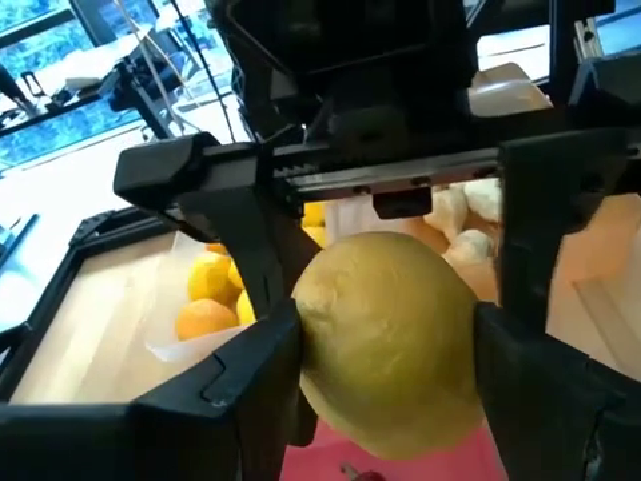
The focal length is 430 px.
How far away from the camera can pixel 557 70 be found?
0.49 m

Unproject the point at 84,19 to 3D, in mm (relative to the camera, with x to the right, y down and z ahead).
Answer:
(-1498, -1411, 2869)

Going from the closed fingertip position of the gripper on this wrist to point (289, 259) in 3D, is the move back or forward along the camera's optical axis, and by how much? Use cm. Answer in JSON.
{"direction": "forward", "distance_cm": 3.5}

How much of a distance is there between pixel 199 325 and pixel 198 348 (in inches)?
1.06

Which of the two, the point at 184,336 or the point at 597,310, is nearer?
the point at 597,310

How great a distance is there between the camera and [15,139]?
349.1 cm

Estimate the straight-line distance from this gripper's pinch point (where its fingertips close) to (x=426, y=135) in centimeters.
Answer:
5.9

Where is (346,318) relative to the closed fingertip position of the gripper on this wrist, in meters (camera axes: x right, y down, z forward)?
(-0.012, -0.003, -0.014)

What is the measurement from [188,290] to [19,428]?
18.14 inches

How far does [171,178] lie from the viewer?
0.14 metres

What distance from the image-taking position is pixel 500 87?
0.50 m

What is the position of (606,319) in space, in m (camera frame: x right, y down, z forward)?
(0.231, 0.064, 0.330)

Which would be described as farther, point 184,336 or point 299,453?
point 184,336

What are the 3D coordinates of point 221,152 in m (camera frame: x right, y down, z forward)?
(-0.032, -0.028, 0.144)

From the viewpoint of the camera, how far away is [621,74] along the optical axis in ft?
0.33

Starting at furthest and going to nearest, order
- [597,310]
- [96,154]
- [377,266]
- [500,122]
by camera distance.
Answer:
1. [96,154]
2. [597,310]
3. [500,122]
4. [377,266]

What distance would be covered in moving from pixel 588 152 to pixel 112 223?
0.72 m

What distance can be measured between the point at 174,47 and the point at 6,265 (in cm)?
169.0

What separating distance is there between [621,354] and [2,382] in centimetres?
65.0

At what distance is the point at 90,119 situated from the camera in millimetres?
3470

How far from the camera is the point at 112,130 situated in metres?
3.55

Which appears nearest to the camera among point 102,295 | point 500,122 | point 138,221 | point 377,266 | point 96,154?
point 377,266

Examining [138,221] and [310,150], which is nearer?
[310,150]

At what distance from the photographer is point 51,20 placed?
2.98m

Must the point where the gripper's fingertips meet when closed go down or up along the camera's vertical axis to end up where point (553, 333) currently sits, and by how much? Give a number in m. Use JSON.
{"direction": "down", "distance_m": 0.056}

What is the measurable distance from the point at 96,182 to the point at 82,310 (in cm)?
291.3

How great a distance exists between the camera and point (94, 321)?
1.876 feet
